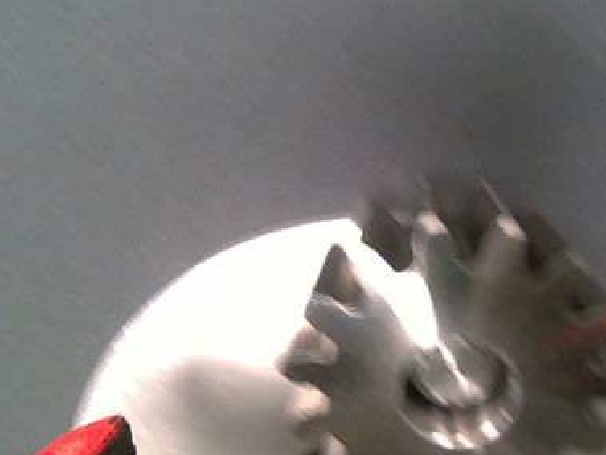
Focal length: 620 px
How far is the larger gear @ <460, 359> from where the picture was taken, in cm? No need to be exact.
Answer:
Around 8 centimetres
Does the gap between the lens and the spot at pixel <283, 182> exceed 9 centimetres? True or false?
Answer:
True
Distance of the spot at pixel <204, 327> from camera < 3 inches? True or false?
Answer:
False
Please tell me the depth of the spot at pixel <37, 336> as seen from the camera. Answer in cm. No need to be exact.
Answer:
Around 13 centimetres
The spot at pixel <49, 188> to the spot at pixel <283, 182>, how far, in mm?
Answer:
Around 44 millimetres
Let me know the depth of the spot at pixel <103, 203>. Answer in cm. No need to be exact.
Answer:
Around 12 centimetres
